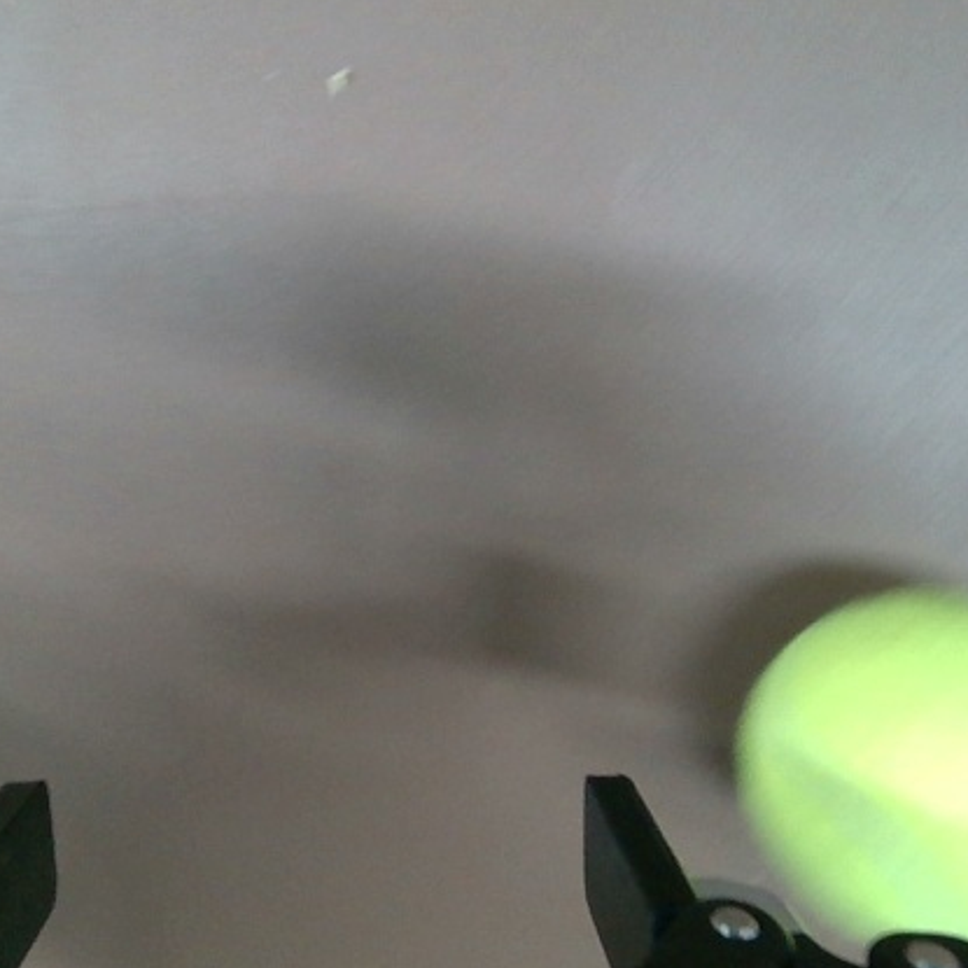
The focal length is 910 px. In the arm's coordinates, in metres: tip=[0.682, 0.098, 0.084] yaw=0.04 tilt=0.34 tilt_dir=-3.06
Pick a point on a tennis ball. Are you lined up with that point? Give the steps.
Tennis ball: pixel (929, 738)
Spot straight below the gripper: (440, 651)
Offset right in the picture ≈ 0.103 m
Offset up in the picture ≈ 0.013 m, ignoring height (the point only appears below the landing spot because of the viewpoint)
Picture right, in the arm's axes = (cos(yaw), sin(yaw)) = (cos(0.04), sin(0.04)) = (0.999, 0.040)
Picture up, in the arm's axes = (-sin(yaw), cos(yaw)) = (-0.040, 0.999)
Move = offset right × picture right + offset up × picture up = 0.103 × (0.999, 0.040) + 0.013 × (-0.040, 0.999) = (0.102, 0.017) m
Target = tip + move = (0.682, 0.098) + (0.102, 0.017) = (0.784, 0.115) m
Length of the move = √(0.102² + 0.017²) = 0.103 m
Lined up (within 0.02 m)? 0.103 ≥ 0.02, so no
